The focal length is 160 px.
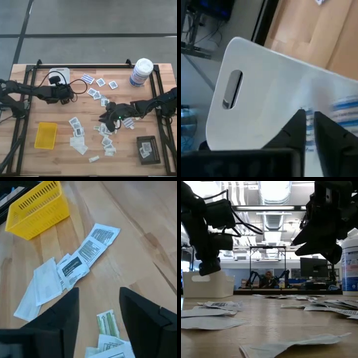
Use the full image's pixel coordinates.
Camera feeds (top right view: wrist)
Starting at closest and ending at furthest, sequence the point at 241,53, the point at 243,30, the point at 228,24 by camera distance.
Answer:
the point at 241,53 < the point at 243,30 < the point at 228,24

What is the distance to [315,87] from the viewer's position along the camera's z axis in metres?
0.19

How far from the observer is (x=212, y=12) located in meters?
2.27

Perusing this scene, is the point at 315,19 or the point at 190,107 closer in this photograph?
the point at 315,19

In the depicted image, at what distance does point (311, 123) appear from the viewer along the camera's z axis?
7.29 inches

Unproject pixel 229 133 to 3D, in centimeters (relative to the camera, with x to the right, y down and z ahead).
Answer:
(-5.4, 6.2, 23.2)

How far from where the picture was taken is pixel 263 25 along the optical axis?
0.891 feet

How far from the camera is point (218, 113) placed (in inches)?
8.75

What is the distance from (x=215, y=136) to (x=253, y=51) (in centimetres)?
12.3

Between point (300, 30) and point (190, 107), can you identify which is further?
point (190, 107)

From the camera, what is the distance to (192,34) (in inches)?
104.57

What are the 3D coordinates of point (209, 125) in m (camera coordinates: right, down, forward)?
(-0.077, 0.048, 0.220)

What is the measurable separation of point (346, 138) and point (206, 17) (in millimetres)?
3339

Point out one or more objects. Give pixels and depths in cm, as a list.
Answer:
- blue-and-white striped strip (348, 114): 15.2 cm
- white tray (259, 84): 23.1 cm

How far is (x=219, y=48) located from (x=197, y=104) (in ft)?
3.67

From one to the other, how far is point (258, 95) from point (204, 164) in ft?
0.65

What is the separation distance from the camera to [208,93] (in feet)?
8.88

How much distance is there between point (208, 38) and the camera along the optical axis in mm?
2861
